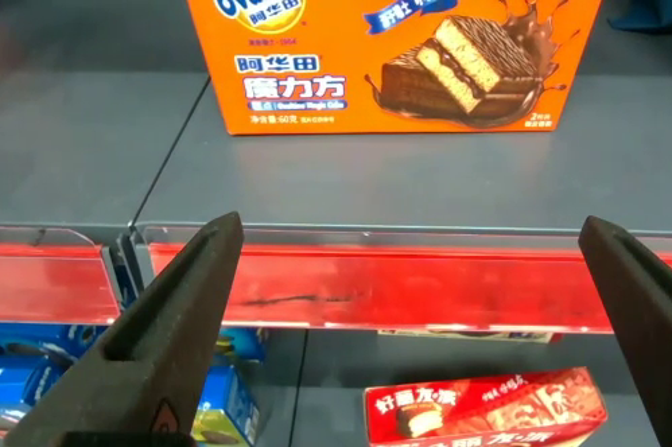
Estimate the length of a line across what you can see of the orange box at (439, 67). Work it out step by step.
True size ≈ 17.4 cm
Edge pixels: (208, 67), (577, 67)
Size in the image = 577 − 208 = 369 px
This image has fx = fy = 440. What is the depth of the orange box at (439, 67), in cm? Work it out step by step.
Distance = focal length × true size ÷ size in the image = 440 × 17.4 ÷ 369 = 20.7 cm
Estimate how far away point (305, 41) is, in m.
0.198
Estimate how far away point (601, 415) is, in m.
0.440
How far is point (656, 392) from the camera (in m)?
0.090
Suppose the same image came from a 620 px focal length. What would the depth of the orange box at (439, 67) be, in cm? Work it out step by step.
Distance = focal length × true size ÷ size in the image = 620 × 17.4 ÷ 369 = 29.2 cm
